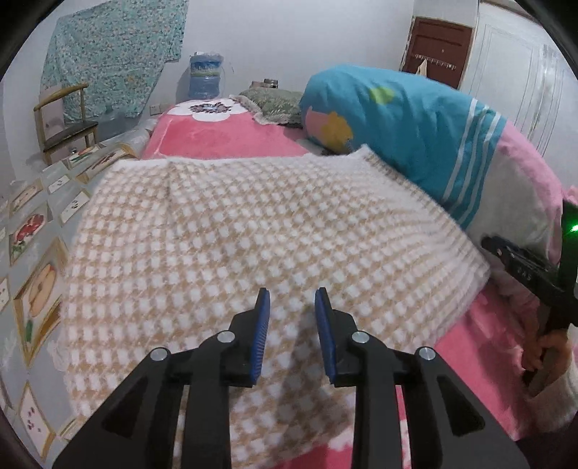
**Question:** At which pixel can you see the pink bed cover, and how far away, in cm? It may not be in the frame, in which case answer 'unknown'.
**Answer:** column 224, row 139, 37 cm

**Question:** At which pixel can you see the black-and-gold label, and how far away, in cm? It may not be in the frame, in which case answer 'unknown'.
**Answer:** unknown

